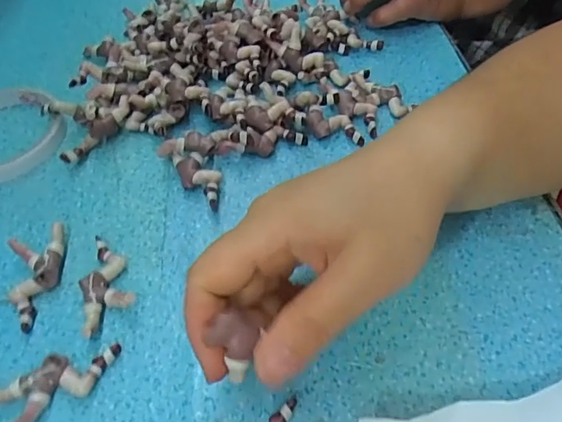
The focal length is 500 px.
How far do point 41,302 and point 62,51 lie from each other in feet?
0.805

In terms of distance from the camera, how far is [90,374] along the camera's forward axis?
0.800ft

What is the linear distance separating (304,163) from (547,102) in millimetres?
145

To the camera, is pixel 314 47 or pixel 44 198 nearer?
pixel 44 198

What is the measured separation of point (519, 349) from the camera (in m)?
0.246

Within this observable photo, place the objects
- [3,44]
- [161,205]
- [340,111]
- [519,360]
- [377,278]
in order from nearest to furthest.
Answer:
[377,278] < [519,360] < [161,205] < [340,111] < [3,44]

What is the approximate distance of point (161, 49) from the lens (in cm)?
36.1

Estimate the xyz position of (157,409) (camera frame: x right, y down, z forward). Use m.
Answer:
(-0.057, 0.090, 0.240)

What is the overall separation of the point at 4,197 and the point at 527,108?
1.036ft

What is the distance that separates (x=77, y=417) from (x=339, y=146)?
0.213 meters

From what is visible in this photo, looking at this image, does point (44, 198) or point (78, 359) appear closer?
point (78, 359)

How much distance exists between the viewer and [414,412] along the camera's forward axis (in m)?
0.232

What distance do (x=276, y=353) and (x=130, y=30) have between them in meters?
0.326

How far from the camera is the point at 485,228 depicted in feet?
0.944

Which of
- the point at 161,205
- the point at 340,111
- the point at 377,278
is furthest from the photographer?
the point at 340,111

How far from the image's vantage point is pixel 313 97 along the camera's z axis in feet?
1.098

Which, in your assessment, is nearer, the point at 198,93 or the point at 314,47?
the point at 198,93

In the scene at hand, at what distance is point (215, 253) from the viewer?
7.84 inches

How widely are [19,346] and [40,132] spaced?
161mm

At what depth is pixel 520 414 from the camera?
0.225 m

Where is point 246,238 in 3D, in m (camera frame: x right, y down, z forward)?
(-0.013, 0.010, 0.196)

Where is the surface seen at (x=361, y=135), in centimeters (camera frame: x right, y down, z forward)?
(5.4, -5.2, 33.4)

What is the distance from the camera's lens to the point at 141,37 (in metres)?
0.404
